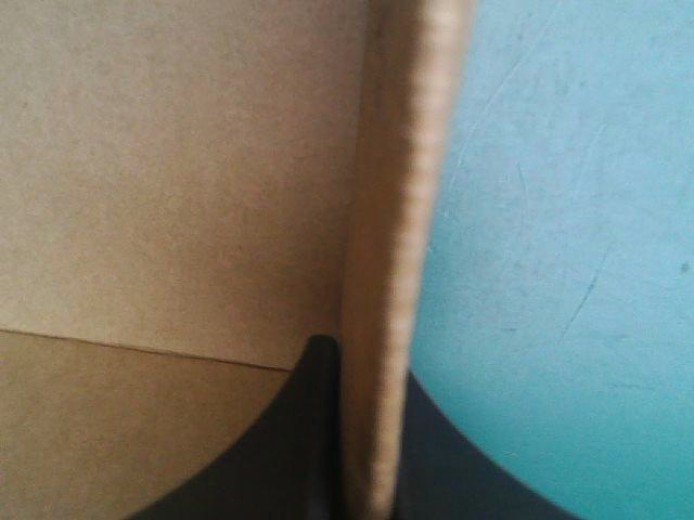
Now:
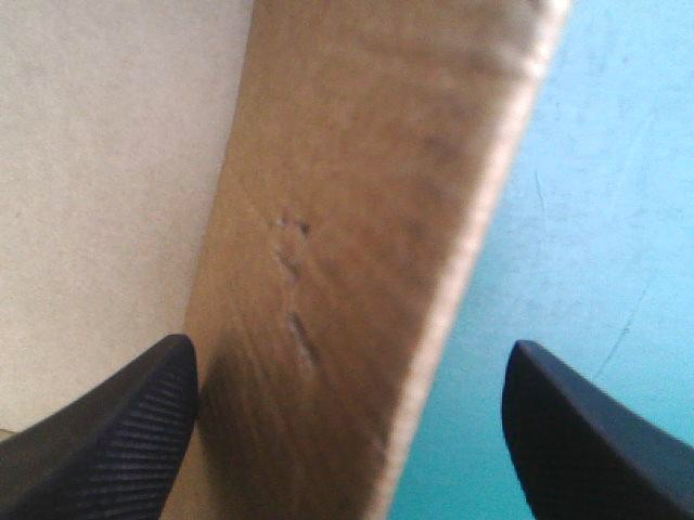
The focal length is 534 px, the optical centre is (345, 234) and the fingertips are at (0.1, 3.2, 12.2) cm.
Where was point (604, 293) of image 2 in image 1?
[574, 255]
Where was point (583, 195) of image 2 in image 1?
[555, 182]
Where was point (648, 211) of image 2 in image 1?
[606, 193]
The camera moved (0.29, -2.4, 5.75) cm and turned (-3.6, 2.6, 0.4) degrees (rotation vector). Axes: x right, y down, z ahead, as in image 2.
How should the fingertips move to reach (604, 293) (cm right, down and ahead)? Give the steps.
Match in image 1: (574, 255)
Lens distortion: small
Without the rotation = (574, 255) rotated by (3.6, -2.6, -0.4) degrees = (546, 220)
Shift in y = 220 - 293 = -73 px
Pixels from centre = 220 - 234 = -14 px
Depth = (focal length * move down - pixels from centre * move ahead) / shift = (534 * (-2.4) - (-14) * 5.75) / (-73) = (-1281.6 - (-80.5)) / (-73) = -1201.1 / (-73) = 16.5 cm
Right of the camera = (x - centre x) * depth / focal length = (604 - 345) * 16.5 / 534 = 8.0 cm
Down from the camera = (y - centre y) * depth / focal length = (293 - 234) * 16.5 / 534 = 1.8 cm
Offset = (right, down, depth) - fingertips = (8.0, 1.8, 16.5) - (0.1, 3.2, 12.2) = (7.9, -1.4, 4.3) cm
Between the fingers? no
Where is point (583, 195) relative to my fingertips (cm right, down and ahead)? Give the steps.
Match in image 1: (555, 182)
Lens distortion: small
Without the rotation = (555, 182) rotated by (3.6, -2.6, -0.4) degrees = (529, 148)
Shift in x = 529 - 583 = -54 px
Pixels from centre = 529 - 345 = 184 px
Depth = (focal length * move right - pixels from centre * move ahead) / shift = (534 * 0.29 - 184 * 5.75) / (-54) = (154.86 - 1058) / (-54) = -903.14 / (-54) = 16.7 cm
Right of the camera = (x - centre x) * depth / focal length = (583 - 345) * 16.7 / 534 = 7.4 cm
Down from the camera = (y - centre y) * depth / focal length = (195 - 234) * 16.7 / 534 = -1.2 cm
Offset = (right, down, depth) - fingertips = (7.4, -1.2, 16.7) - (0.1, 3.2, 12.2) = (7.3, -4.4, 4.5) cm
Between the fingers? no
